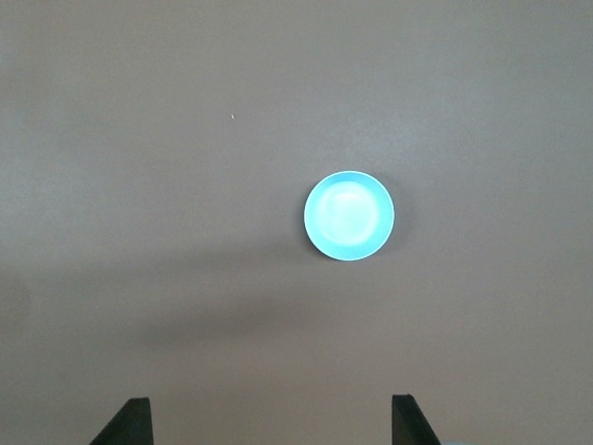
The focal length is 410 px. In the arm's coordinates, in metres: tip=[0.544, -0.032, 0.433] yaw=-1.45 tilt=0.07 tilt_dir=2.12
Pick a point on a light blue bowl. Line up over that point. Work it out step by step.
Light blue bowl: pixel (349, 213)
Spot straight below the gripper: (308, 251)
Gap right in the image ~ 0.059 m
Gap up in the image ~ 0.055 m
Image right, in the arm's axes = (cos(yaw), sin(yaw)) = (cos(-1.45), sin(-1.45)) = (0.121, -0.993)
Image up, in the arm's axes = (-sin(yaw), cos(yaw)) = (0.993, 0.121)
Move = gap right * image right + gap up * image up = 0.059 * (0.121, -0.993) + 0.055 * (0.993, 0.121) = (0.062, -0.052) m
Target = tip + move = (0.544, -0.032) + (0.062, -0.052) = (0.606, -0.084) m
Length of the move = sqrt(0.062**2 + (-0.052)**2) = 0.081 m
Already lined up (within 0.02 m)? 0.081 >= 0.02, so no
